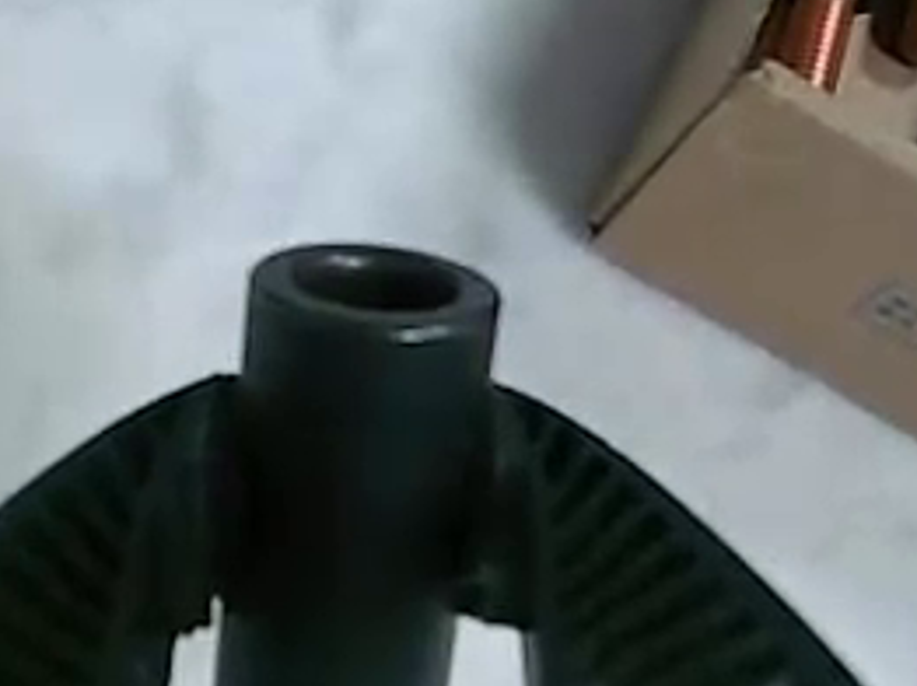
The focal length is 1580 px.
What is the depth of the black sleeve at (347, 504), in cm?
12.5
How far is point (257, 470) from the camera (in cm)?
12.5
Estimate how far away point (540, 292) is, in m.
0.227
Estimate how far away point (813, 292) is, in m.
0.209
